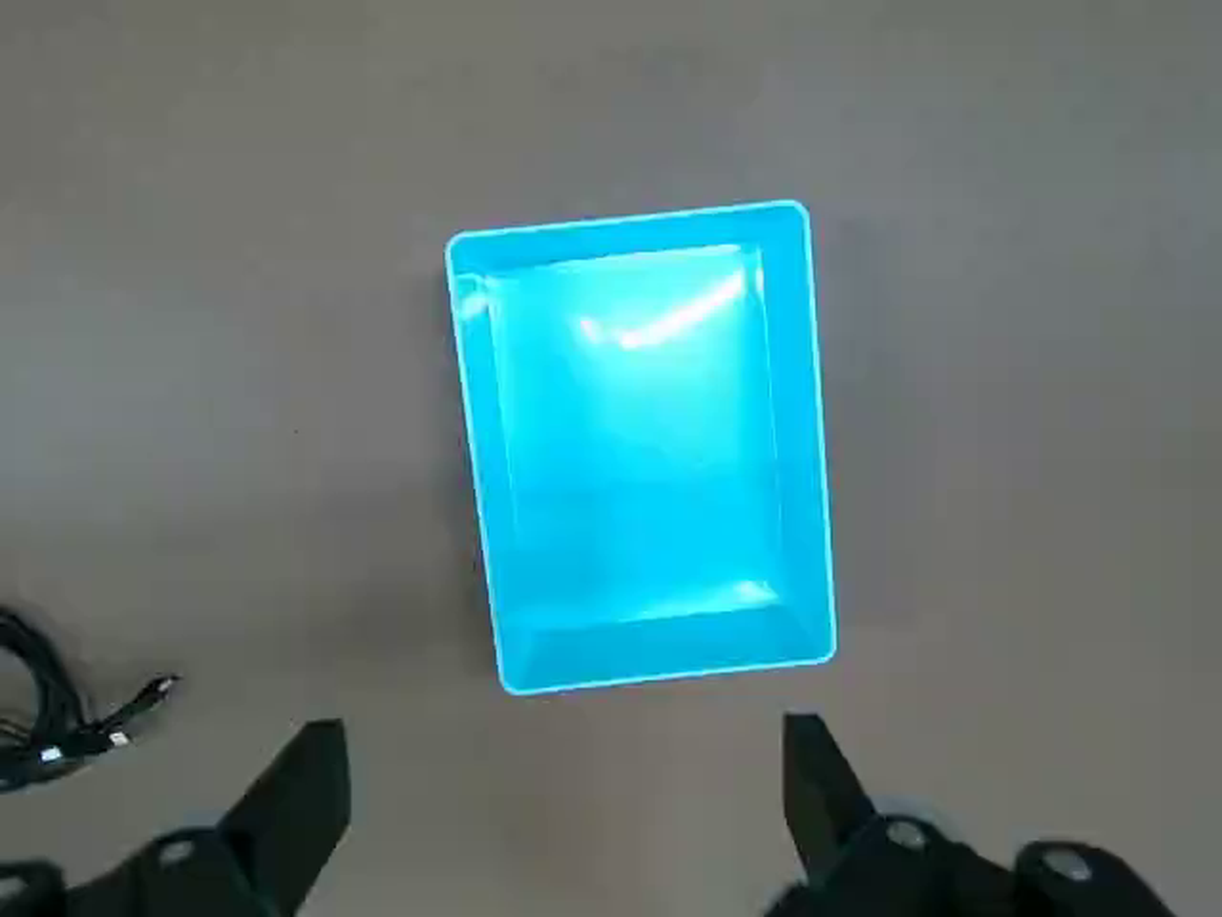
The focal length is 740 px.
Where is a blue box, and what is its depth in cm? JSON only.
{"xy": [638, 438], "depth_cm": 60.2}
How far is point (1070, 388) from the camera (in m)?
0.60
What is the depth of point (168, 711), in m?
0.63
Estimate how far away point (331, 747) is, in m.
0.13
